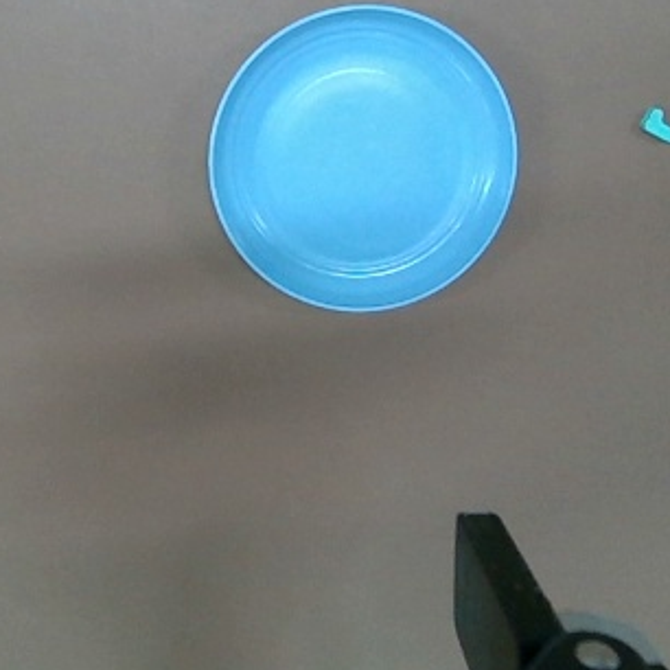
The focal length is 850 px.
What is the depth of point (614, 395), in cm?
59.9
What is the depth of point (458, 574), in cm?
14.5
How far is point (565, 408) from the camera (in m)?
0.600
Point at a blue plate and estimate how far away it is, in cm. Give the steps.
Location: (364, 158)
Edges: (209, 158), (517, 158)
Size in pixels = 517 - 209 = 308 px
Actual size ≈ 19.8 cm
Distance from the camera = focal length * actual size / size in pixels = 850 * 19.8 / 308 = 54.6 cm
